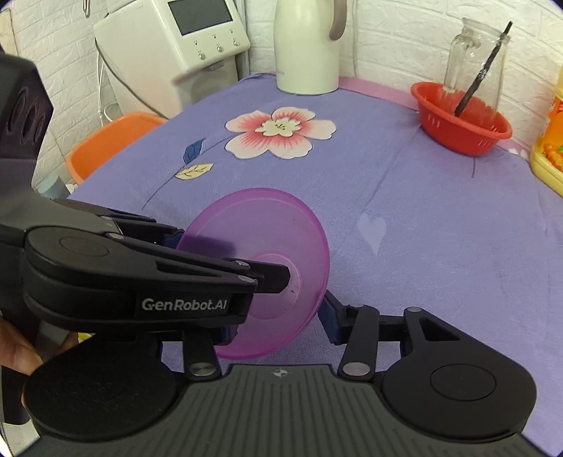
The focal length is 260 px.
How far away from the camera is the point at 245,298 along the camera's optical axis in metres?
0.10

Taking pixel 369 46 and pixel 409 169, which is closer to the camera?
pixel 409 169

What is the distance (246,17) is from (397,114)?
45.9 centimetres

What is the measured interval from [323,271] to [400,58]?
50.8 centimetres

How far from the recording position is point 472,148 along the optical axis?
0.967 ft

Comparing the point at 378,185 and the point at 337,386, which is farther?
the point at 378,185

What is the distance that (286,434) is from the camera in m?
0.04

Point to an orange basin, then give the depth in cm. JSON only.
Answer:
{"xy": [106, 144], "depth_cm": 61.2}

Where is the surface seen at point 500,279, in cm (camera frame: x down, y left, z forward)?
(4.8, -21.4, 18.8)

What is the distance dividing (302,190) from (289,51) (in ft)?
1.00

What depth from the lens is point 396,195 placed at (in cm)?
26.4

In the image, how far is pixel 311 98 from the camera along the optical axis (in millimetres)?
435

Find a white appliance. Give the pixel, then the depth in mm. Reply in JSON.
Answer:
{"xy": [172, 46], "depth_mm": 399}

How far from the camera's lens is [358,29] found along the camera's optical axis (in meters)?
0.40

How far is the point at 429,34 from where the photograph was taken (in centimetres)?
32.7

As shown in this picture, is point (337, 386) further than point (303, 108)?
No

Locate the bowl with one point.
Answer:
(260,253)

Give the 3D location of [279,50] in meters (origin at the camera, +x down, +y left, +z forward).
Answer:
(-0.337, 0.007, 0.407)

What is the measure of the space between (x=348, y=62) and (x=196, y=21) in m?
0.34

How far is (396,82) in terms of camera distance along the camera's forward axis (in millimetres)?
443
